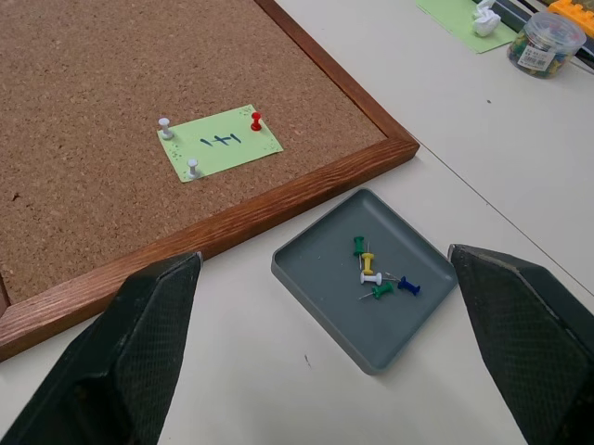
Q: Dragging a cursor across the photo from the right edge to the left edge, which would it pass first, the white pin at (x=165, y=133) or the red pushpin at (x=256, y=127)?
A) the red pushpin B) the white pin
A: A
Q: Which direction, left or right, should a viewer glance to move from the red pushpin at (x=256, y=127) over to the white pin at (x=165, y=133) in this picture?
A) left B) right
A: A
